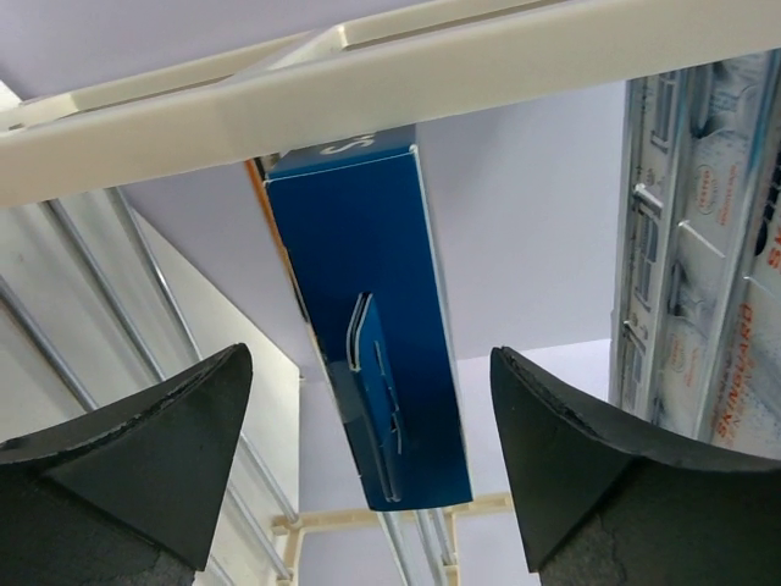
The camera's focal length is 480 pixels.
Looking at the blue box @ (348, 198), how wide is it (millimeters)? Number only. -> 32
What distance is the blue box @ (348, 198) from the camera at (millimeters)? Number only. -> 102
